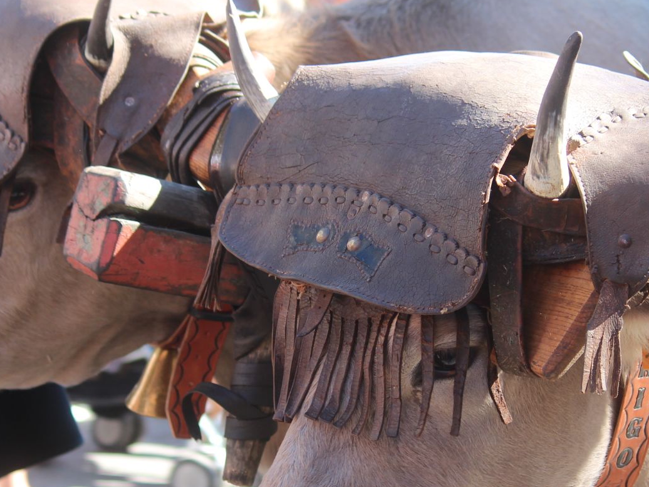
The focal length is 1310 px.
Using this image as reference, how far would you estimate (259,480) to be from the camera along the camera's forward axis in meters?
5.11

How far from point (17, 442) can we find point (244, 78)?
5.36 feet

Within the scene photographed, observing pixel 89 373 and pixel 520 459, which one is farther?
pixel 89 373

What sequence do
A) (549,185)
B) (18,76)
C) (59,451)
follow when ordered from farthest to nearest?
(59,451) > (18,76) > (549,185)

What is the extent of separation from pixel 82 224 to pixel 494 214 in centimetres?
85

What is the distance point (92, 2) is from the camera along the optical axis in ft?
8.75

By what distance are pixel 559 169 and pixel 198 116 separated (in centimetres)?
99

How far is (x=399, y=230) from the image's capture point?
1839 mm

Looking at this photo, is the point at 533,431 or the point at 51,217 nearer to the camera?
the point at 533,431

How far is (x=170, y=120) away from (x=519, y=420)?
991 mm

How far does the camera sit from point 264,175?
199cm

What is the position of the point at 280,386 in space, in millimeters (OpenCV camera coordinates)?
(-70, 230, 2096)

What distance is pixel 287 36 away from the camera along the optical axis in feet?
9.98

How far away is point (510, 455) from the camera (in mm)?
2022

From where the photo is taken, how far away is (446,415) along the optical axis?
199cm

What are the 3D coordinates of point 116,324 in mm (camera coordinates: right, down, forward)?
(-470, 182, 2942)

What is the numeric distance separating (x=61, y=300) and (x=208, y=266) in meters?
0.72

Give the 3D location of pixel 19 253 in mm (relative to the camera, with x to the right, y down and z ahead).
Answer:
(-670, 22, 2861)

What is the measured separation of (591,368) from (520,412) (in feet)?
0.76

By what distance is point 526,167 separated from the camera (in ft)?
5.91

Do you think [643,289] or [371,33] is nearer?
[643,289]

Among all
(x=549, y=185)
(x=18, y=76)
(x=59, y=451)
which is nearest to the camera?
(x=549, y=185)

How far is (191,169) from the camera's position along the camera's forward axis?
8.26 feet
